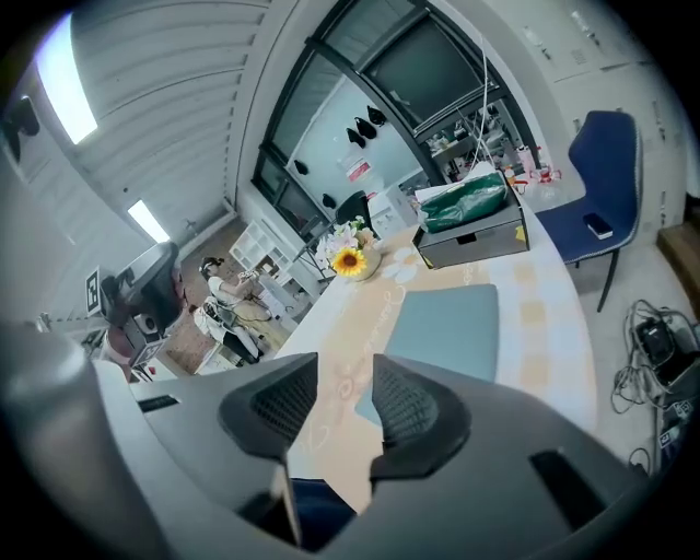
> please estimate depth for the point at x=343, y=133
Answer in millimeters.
Approximately 1508 mm
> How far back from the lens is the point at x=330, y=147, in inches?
Approximately 67.1 in
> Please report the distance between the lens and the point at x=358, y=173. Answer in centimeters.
Approximately 122.6 cm
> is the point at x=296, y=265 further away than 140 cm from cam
Yes
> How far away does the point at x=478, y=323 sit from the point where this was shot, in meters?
Approximately 0.181 m
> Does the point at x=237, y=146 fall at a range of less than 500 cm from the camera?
Yes
